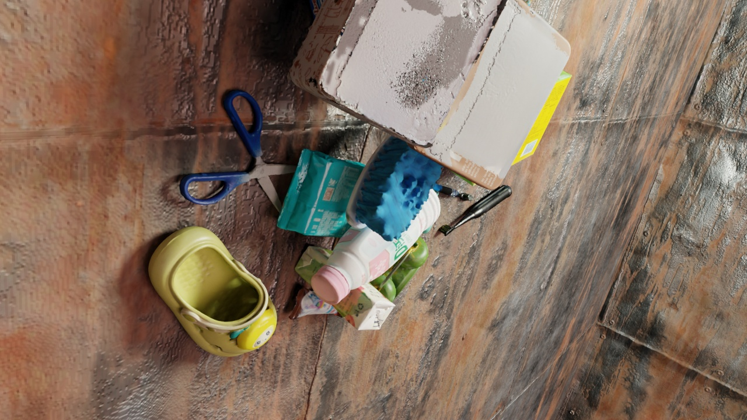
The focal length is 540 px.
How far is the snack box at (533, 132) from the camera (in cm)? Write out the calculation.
Edge pixels: (462, 179), (571, 76)
Real size ≈ 23.9 cm
Apparent size = sqrt((571 - 462)^2 + (179 - 76)^2) = 150 px
Depth = focal length * real size / apparent size = 540 * 23.9 / 150 = 86.0 cm
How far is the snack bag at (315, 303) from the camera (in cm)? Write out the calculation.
Edge pixels: (289, 316), (337, 311)
Real size ≈ 6.4 cm
Apparent size = sqrt((337 - 289)^2 + (316 - 311)^2) = 48 px
Depth = focal length * real size / apparent size = 540 * 6.4 / 48 = 72.0 cm
